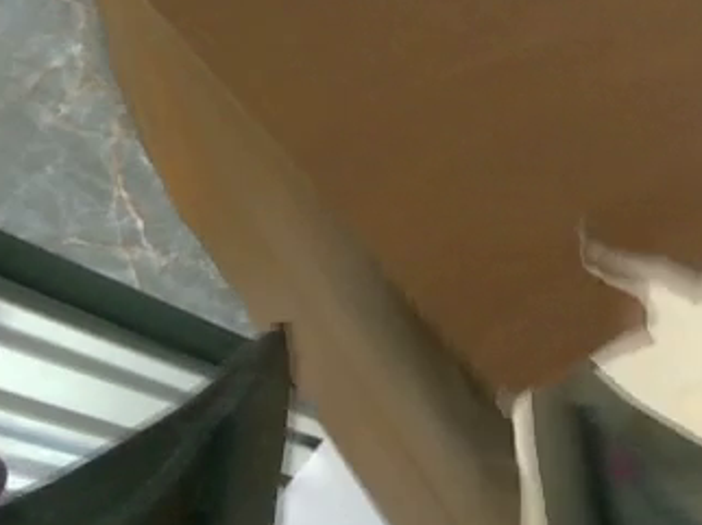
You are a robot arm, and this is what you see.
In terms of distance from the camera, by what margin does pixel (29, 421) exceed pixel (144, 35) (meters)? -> about 0.161 m
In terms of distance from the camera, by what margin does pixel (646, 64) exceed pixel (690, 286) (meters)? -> about 0.045 m
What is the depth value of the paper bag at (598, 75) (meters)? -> about 0.160 m
